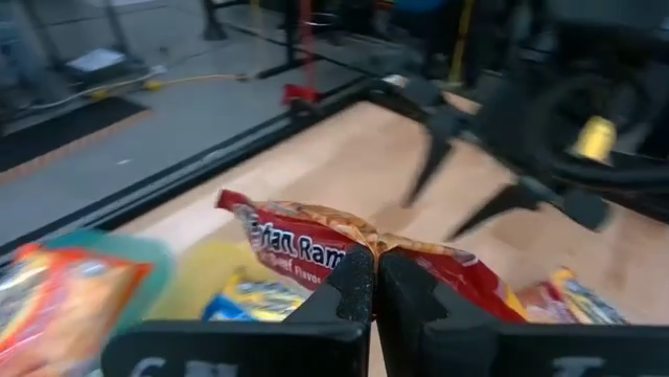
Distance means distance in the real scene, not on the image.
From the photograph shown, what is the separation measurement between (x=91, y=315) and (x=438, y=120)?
344 millimetres

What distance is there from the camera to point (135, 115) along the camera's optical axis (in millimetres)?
2498

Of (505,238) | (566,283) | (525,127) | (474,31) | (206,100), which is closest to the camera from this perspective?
(525,127)

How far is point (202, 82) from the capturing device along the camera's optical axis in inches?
118.64

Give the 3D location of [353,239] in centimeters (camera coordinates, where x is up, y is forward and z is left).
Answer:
(-1.6, 11.2, -0.5)

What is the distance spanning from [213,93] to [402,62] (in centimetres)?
180.4

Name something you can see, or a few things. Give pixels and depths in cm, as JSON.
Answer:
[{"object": "red-brown crinkly plastic noodle packet", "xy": [313, 246], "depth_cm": 12.4}]

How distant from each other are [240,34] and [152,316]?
13.828 ft

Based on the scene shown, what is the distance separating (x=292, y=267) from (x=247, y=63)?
140.92 inches

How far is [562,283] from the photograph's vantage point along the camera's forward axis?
385 mm

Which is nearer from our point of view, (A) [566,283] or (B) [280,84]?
(A) [566,283]

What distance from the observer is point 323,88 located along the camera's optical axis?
3010 millimetres

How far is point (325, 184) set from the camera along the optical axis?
0.56 m

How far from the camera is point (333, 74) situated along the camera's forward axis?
10.668 feet

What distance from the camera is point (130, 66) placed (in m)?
3.06

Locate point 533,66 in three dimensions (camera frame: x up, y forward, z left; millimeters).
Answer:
(91, 242, -142)

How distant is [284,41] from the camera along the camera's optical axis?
365.2 cm

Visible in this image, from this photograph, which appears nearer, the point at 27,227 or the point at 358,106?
the point at 358,106
